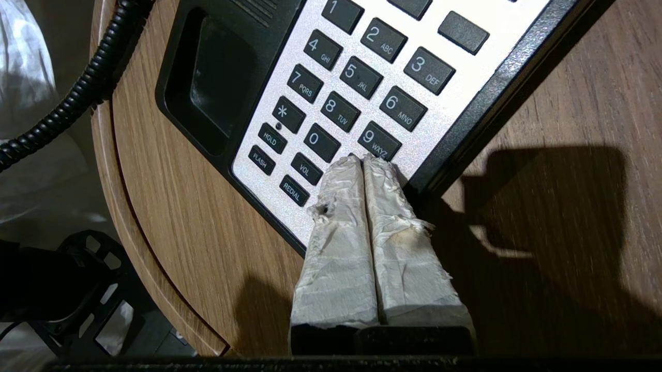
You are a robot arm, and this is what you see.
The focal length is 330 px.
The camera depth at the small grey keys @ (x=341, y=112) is 13.2 cm.
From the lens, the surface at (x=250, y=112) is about 15.8 cm away.
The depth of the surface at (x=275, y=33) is 14.2 cm.
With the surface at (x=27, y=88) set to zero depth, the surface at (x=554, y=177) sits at -23.9 cm.
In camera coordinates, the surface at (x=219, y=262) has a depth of 22.6 cm.
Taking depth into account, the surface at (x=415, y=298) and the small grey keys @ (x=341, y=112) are 8.1 cm apart.
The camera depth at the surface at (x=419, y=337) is 6.4 cm.
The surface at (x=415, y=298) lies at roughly 7.3 cm from the camera.
